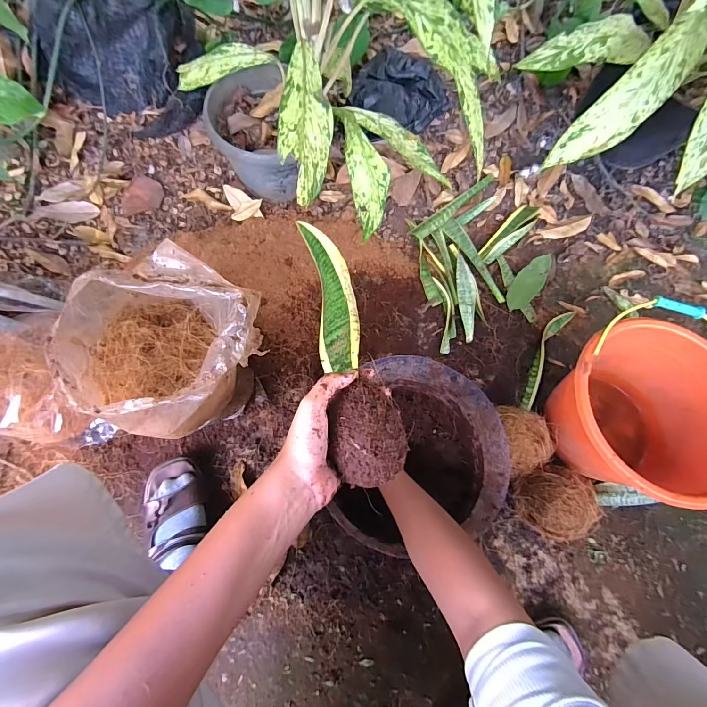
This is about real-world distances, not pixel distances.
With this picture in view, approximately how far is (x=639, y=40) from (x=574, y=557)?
0.895 meters

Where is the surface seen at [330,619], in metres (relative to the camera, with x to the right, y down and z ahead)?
(-0.037, 0.428, 0.594)

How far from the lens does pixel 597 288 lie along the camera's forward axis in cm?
84.4

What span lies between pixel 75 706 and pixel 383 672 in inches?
20.53

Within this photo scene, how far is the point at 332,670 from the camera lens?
22.34 inches

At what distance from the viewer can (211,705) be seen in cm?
34.7

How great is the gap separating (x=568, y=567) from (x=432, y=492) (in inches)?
11.36

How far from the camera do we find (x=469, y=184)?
0.909 meters

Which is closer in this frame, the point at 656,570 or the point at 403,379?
the point at 403,379

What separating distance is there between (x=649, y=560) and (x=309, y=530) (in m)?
0.589

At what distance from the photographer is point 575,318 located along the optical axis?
807mm

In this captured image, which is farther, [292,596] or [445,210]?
[445,210]

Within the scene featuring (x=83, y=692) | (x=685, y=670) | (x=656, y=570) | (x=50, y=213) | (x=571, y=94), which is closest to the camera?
(x=83, y=692)

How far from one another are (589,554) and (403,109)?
95.8 centimetres

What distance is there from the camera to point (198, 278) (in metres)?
0.509

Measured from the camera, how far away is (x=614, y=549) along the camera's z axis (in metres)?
0.651

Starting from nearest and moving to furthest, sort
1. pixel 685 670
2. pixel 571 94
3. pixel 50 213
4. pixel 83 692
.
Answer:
pixel 83 692, pixel 685 670, pixel 50 213, pixel 571 94

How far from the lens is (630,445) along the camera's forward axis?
71.3 centimetres

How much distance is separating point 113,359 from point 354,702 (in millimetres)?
620

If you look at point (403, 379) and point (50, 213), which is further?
point (50, 213)

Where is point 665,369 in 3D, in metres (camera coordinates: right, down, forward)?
(0.549, 0.029, 0.666)

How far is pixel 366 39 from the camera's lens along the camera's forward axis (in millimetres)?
888

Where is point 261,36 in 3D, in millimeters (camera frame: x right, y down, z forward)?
(-228, -782, 937)
